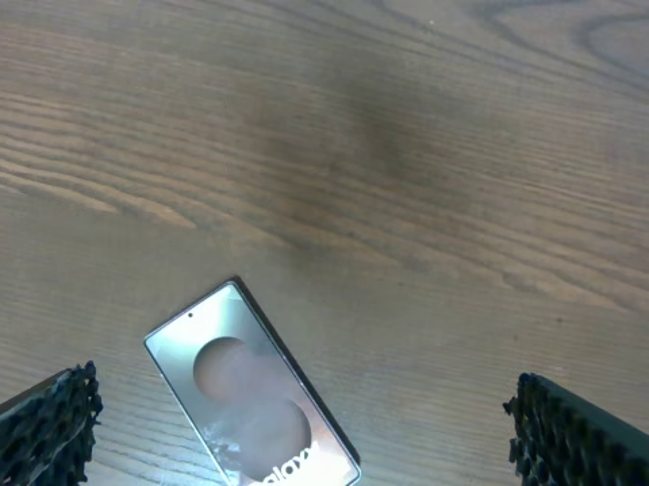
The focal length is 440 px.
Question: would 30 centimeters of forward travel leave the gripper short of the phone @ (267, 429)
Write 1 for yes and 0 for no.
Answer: 0

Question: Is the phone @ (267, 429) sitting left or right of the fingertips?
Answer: left

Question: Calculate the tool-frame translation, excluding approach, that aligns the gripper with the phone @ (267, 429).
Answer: 3.2 centimeters to the left / 17.6 centimeters down

